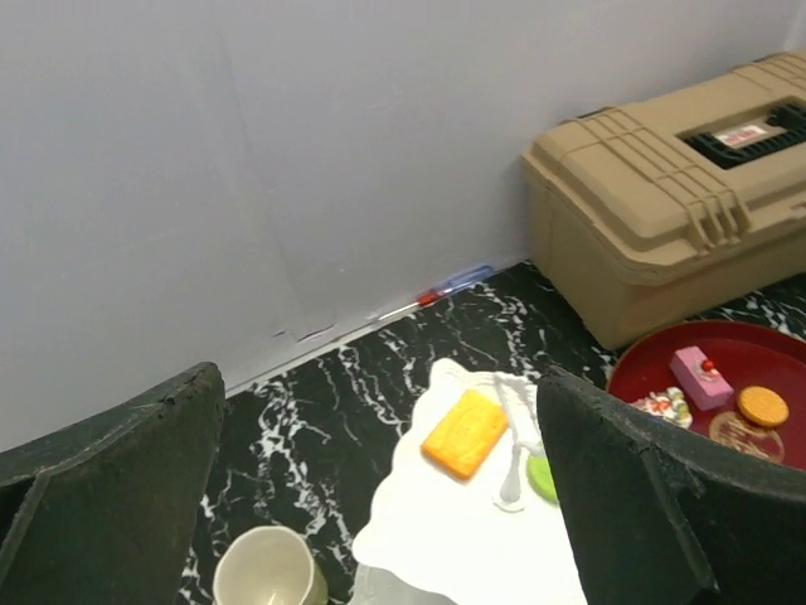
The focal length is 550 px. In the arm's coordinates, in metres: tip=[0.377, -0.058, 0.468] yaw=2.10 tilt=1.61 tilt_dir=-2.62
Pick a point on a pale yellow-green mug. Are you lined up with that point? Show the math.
Pale yellow-green mug: at (268, 574)
Spot straight below the gripper: (413, 579)
Gap right in the picture: about -0.137 m
Gap up in the picture: about 0.061 m
Picture right, in the arm's axes = (cos(yaw), sin(yaw)) = (cos(2.10), sin(2.10)) = (-0.505, 0.863)
Picture up, in the arm's axes = (-sin(yaw), cos(yaw)) = (-0.863, -0.505)
Move = gap right * picture right + gap up * picture up = -0.137 * (-0.505, 0.863) + 0.061 * (-0.863, -0.505) = (0.017, -0.149) m
Target = tip + move = (0.377, -0.058) + (0.017, -0.149) = (0.394, -0.207) m
Length of the move = sqrt(0.017^2 + (-0.149)^2) = 0.150 m
Lined up (within 0.02 m)? 0.150 >= 0.02, so no
